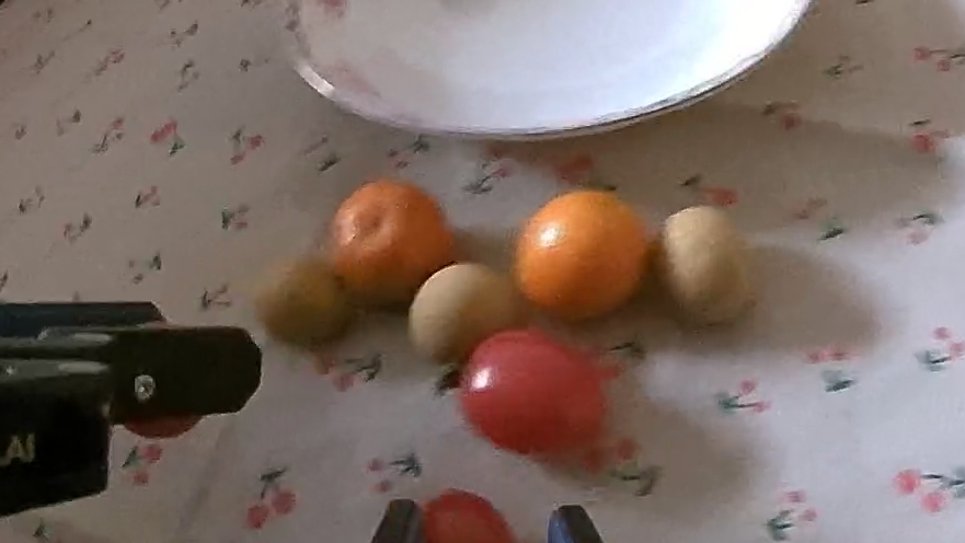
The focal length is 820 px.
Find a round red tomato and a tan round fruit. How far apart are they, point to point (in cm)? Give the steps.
Round red tomato: at (532, 395), depth ≈ 19.1 cm
Tan round fruit: at (460, 307), depth ≈ 20.8 cm
Difference across the image ≈ 2.7 cm
Depth difference = 20.8 − 19.1 = 1.7 cm
Distance = √(difference across the image² + depth difference²) = √(2.7² + 1.7²) = 3.2 cm
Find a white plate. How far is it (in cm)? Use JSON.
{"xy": [594, 20], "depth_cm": 26.9}
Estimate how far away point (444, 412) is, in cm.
21.8
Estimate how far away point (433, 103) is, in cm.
25.7
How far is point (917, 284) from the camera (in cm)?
20.6
